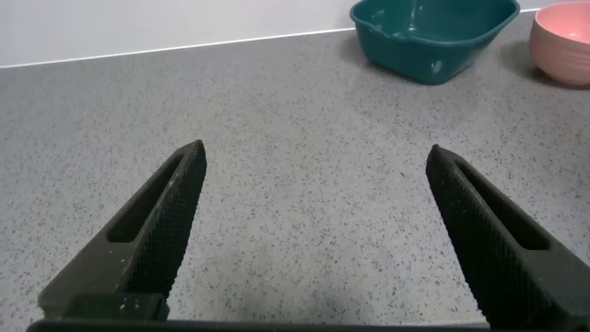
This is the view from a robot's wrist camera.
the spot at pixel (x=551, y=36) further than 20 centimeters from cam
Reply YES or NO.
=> YES
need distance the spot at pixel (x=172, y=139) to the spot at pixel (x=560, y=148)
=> Straight line: 47.8 centimeters.
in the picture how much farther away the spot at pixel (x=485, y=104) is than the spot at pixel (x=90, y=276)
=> by 33.7 centimeters
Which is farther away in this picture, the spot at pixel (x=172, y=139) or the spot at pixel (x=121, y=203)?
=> It would be the spot at pixel (x=172, y=139).
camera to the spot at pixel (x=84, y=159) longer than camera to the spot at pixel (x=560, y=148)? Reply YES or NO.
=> YES
